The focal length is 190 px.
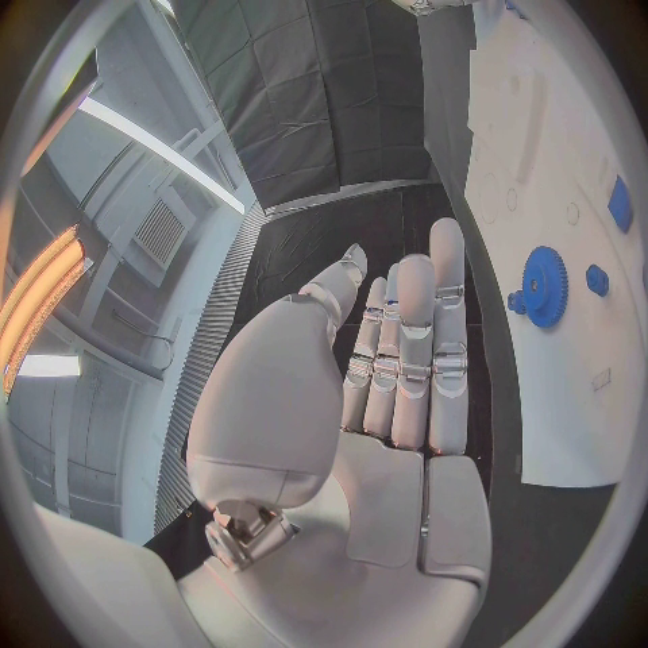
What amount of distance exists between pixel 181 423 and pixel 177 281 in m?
1.356

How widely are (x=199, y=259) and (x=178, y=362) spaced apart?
943 mm

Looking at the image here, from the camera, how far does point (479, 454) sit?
1.430ft

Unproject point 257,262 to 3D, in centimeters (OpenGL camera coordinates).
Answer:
(-48.5, 35.3, -119.4)

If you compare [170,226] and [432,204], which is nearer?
[432,204]

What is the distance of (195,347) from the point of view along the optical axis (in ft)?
4.300

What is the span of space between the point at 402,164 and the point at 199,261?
205.1 cm

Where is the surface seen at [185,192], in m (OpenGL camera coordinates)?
(-1.712, 1.298, -1.606)

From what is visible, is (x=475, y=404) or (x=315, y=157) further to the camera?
(x=315, y=157)

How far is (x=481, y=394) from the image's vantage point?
1.717ft

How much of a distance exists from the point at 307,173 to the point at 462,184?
950 mm

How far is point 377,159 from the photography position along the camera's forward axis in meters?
0.872

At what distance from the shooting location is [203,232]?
189.2 cm

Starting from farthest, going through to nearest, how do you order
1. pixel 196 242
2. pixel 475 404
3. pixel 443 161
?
pixel 196 242, pixel 475 404, pixel 443 161

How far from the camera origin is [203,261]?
1.674m

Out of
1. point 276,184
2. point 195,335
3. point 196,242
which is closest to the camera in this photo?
point 276,184

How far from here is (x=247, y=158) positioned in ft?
2.860

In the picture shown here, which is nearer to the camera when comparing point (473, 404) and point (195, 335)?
point (473, 404)

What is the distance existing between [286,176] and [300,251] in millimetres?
406

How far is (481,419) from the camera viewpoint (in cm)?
49.7

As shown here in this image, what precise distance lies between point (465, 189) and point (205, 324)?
5.548 ft

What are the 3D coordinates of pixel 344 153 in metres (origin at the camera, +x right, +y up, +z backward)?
(0.100, 0.780, -0.859)

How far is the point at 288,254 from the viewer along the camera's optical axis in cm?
111.0
